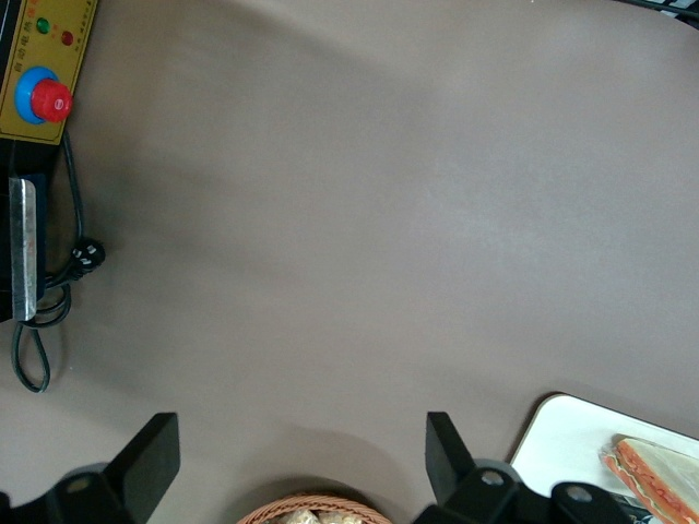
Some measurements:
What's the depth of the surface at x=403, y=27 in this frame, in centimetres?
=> I'd say 46.3 cm.
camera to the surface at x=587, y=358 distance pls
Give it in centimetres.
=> The camera is 52.4 cm from the surface at x=587, y=358.
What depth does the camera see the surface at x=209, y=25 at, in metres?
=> That's 0.467 m.
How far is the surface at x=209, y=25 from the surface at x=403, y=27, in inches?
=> 8.5 in or so.
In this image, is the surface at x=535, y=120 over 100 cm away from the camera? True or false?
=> false
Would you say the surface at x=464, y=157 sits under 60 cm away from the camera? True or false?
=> true
